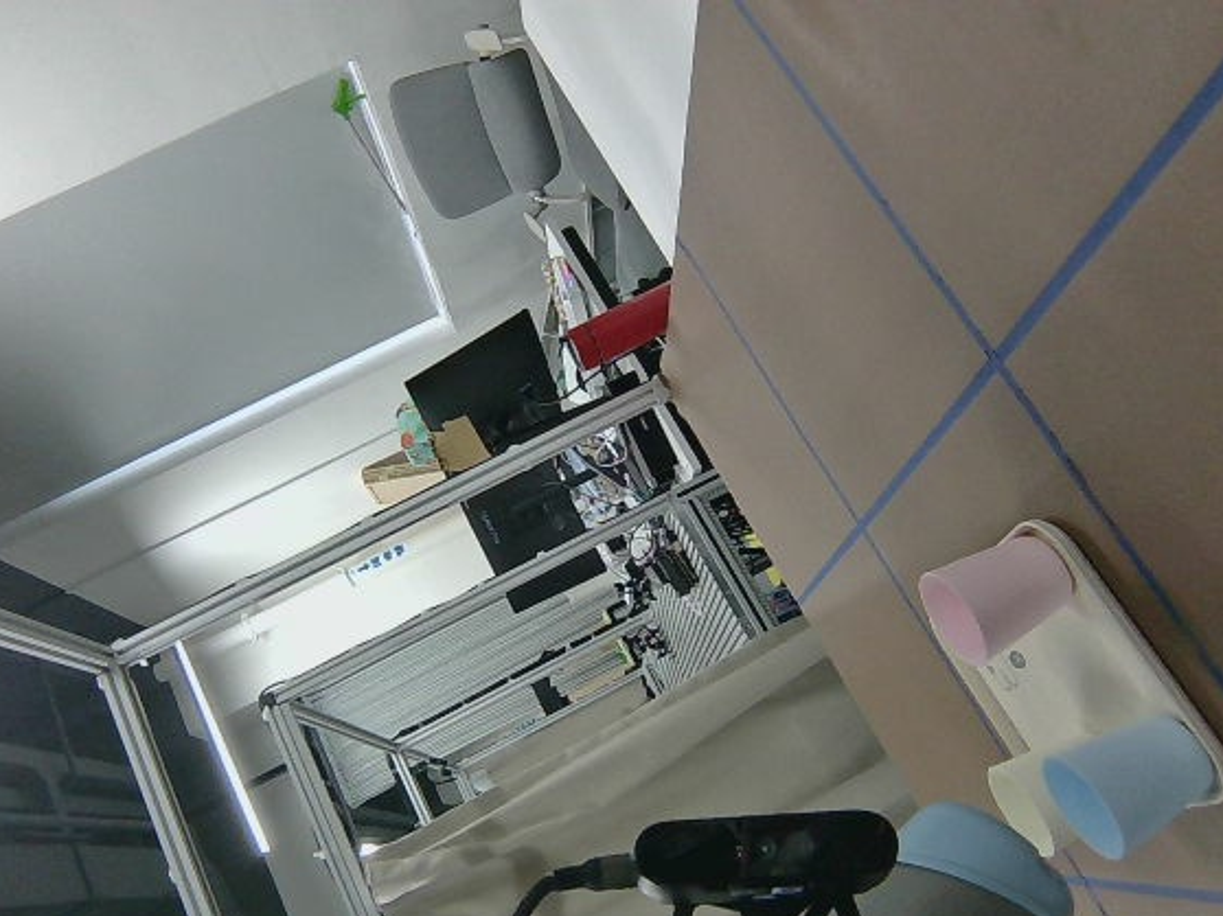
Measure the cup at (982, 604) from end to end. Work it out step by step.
Real size ≈ 10.1 cm
Edge pixels: (934, 629), (1063, 564)
Apparent size = √((1063 − 934)² + (629 − 564)²) = 144 px
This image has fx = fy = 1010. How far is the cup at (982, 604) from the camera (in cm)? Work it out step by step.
Depth = focal length × real size ÷ apparent size = 1010 × 10.1 ÷ 144 = 70.8 cm
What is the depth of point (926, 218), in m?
0.679
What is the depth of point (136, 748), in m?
1.415
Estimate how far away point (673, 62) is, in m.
1.204
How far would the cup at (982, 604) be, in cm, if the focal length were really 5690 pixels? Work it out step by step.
Depth = focal length × real size ÷ apparent size = 5690 × 10.1 ÷ 144 = 399.1 cm
